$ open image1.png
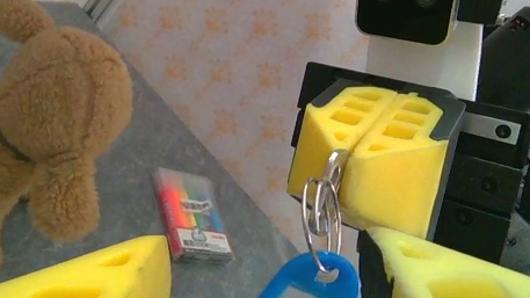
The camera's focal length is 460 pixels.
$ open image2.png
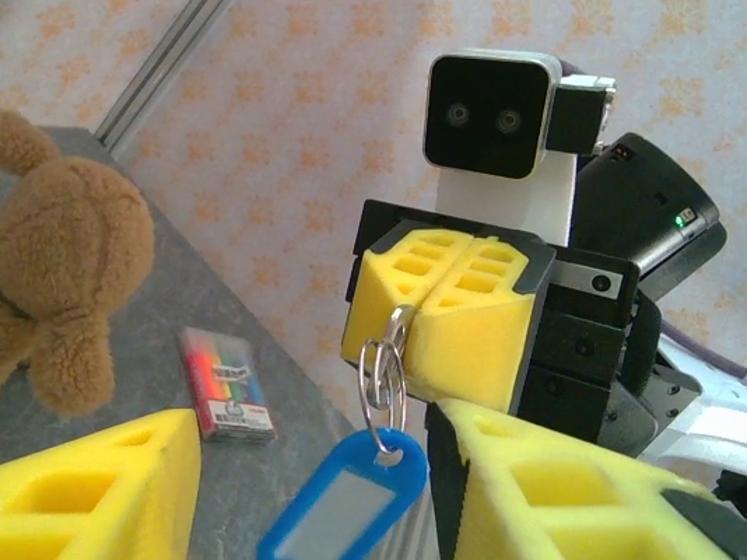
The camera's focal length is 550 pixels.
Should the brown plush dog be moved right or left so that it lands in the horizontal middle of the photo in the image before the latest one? right
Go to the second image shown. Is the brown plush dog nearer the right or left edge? left
